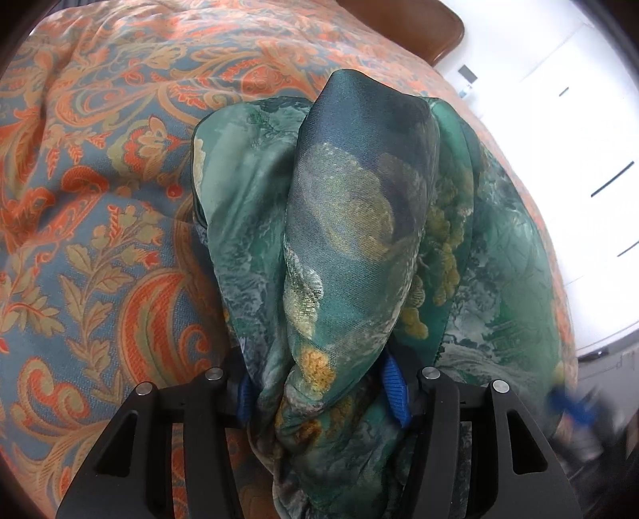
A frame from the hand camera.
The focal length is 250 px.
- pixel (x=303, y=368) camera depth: 2.8 in
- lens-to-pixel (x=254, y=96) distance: 6.2 in
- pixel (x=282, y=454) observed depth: 3.1 in
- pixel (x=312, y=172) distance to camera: 2.6 in
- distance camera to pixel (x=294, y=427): 3.0 in
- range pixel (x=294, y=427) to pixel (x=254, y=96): 8.5 in
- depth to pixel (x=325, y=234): 2.6 in
